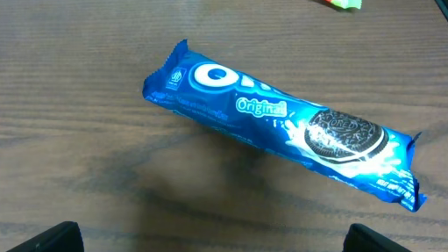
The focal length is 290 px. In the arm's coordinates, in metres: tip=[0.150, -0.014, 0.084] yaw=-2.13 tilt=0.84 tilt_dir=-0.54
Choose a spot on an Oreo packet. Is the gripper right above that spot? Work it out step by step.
Oreo packet: pixel (357, 151)
Going straight down, the gripper lands at: (210, 246)
Error right in the image ≈ 0.086 m
Error up in the image ≈ 0.051 m
Image right, in the arm's axes = (cos(yaw), sin(yaw)) = (cos(-2.13), sin(-2.13)) = (-0.531, -0.848)
Image up, in the arm's axes = (-sin(yaw), cos(yaw)) = (0.848, -0.531)
Move = error right * image right + error up * image up = 0.086 * (-0.531, -0.848) + 0.051 * (0.848, -0.531) = (-0.002, -0.100) m
Target = tip + move = (0.150, -0.014) + (-0.002, -0.100) = (0.148, -0.114) m
Distance to move = sqrt((-0.002)^2 + (-0.100)^2) = 0.100 m
Lined up (within 0.02 m)? 0.100 >= 0.02, so no
